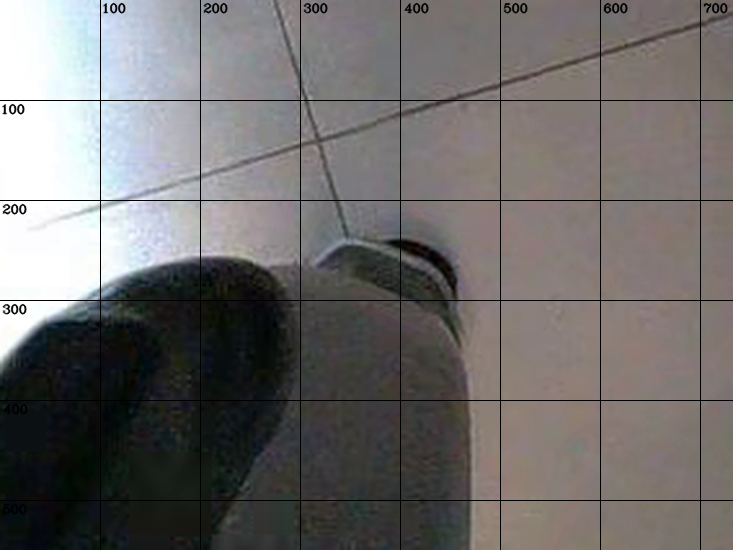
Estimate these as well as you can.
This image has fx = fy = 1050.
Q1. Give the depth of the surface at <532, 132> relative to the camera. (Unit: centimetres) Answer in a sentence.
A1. The camera is separated from the surface at <532, 132> by 60 centimetres.

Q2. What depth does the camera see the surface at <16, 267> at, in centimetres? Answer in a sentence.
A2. The picture puts the surface at <16, 267> at a depth of 64 centimetres.

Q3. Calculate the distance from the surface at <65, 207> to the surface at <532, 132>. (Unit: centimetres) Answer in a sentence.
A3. A string stretched from the surface at <65, 207> to the surface at <532, 132> would measure 27 centimetres.

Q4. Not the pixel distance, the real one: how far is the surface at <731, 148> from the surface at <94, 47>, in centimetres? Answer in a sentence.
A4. Measured point to point, the surface at <731, 148> and the surface at <94, 47> are 37 centimetres apart.

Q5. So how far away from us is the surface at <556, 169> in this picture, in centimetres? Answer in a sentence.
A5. Seen from the camera, the surface at <556, 169> lies at a depth of 60 centimetres.

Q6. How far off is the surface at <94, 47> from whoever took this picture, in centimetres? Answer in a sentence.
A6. The surface at <94, 47> appears at a camera distance of 63 centimetres.

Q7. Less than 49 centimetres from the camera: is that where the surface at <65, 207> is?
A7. No.

